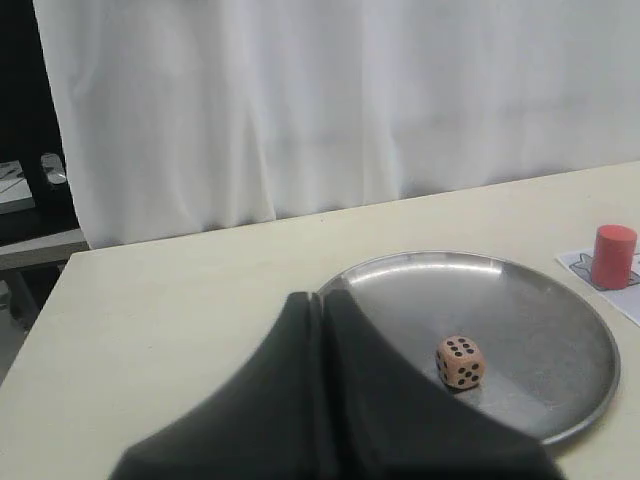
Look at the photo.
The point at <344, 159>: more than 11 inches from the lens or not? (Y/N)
Y
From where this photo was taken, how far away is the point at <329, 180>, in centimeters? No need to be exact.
70 centimeters
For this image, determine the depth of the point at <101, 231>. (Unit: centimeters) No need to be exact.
66 centimeters
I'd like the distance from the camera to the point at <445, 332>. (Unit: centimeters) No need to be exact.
43 centimeters
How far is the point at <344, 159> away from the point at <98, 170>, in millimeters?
321 millimeters
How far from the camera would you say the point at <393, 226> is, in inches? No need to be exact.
26 inches
